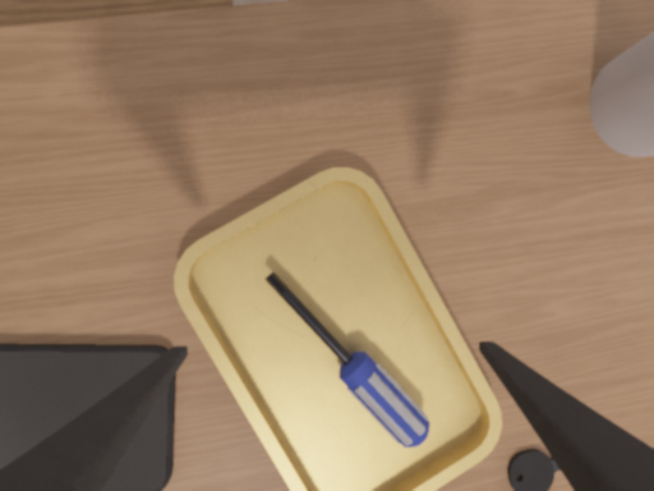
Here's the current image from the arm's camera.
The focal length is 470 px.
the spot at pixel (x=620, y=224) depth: 24.9 cm
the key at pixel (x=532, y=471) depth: 24.3 cm
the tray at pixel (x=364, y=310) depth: 23.1 cm
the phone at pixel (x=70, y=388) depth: 21.1 cm
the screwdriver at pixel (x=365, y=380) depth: 21.4 cm
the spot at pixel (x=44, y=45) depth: 21.5 cm
